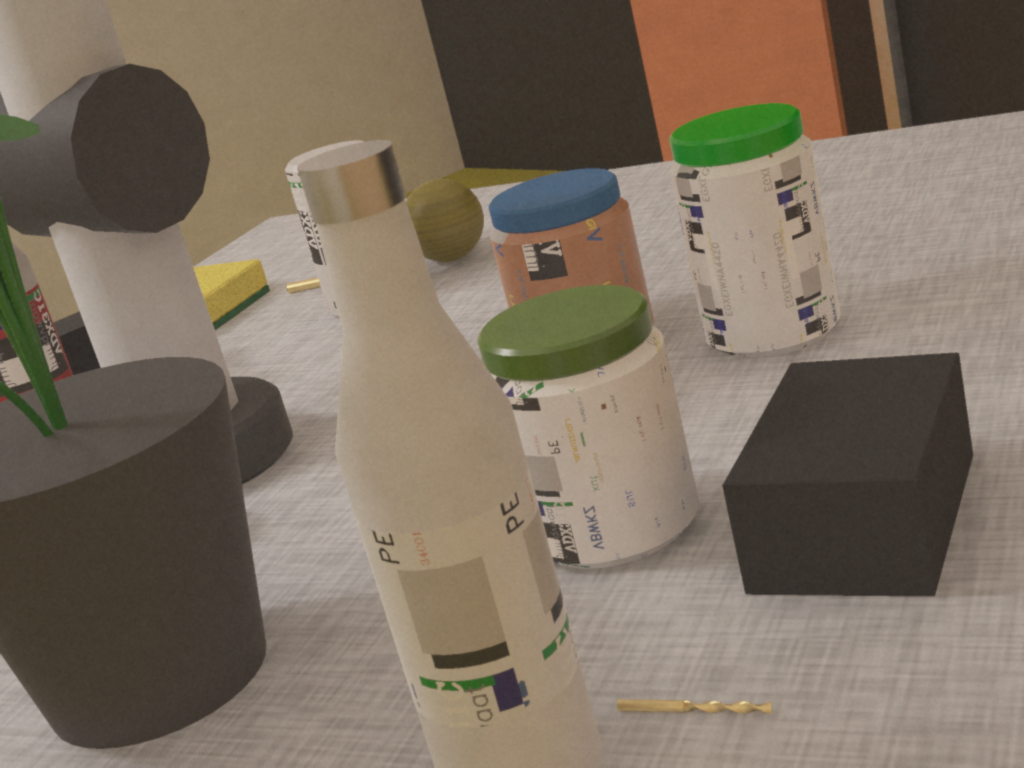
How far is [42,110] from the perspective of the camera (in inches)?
29.98

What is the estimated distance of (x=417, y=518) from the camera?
1.476ft

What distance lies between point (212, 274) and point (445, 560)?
787 millimetres

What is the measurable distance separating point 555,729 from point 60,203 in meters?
0.44

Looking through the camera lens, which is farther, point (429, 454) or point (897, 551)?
point (897, 551)

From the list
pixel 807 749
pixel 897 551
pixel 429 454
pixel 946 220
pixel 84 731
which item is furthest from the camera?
pixel 946 220

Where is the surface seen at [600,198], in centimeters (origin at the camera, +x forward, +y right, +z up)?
(84.7, 5.2, 11.0)

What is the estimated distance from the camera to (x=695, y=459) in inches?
28.27

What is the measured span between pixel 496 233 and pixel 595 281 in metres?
0.07

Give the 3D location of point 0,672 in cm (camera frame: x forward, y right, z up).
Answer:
(68.8, -24.6, -13.9)

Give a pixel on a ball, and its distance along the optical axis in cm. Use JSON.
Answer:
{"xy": [445, 219], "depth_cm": 112.3}

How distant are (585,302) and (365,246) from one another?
0.22 meters

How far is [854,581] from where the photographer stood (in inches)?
22.28

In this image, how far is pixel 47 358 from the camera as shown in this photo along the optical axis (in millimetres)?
958

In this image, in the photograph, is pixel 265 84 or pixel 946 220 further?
pixel 265 84

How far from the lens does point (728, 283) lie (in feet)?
2.63

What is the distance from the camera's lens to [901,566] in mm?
555

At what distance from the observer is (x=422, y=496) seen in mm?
447
